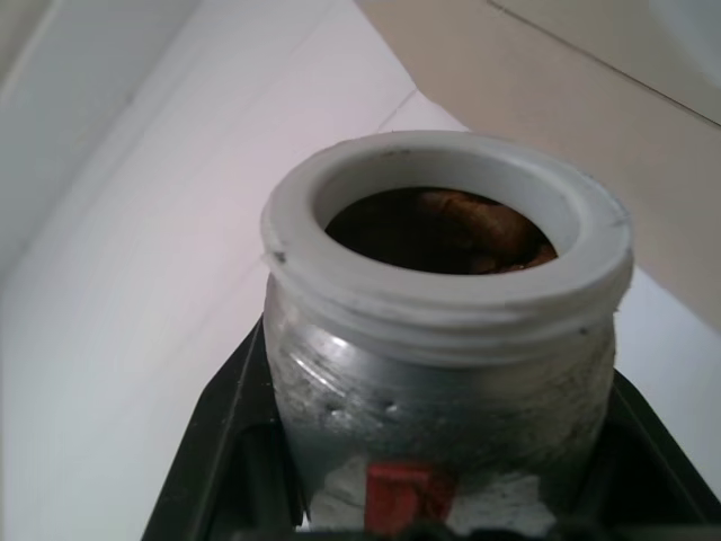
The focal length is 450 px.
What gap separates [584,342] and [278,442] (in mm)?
42

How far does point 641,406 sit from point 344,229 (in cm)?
5.2

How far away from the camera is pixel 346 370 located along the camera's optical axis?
5.3cm

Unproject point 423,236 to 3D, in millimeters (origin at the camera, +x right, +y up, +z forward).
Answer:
(10, 6, 71)

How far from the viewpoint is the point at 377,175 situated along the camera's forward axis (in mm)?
65

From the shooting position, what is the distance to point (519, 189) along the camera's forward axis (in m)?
0.06

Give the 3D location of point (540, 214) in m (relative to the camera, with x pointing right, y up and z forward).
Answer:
(0.025, 0.008, 0.062)

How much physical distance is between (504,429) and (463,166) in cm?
3.6

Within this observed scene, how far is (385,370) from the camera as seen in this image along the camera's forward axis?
0.172ft

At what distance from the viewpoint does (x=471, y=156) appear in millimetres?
63

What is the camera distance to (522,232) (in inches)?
2.56

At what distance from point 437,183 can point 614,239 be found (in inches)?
0.98

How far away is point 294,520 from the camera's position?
6.8 cm

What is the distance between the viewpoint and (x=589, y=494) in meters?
0.06

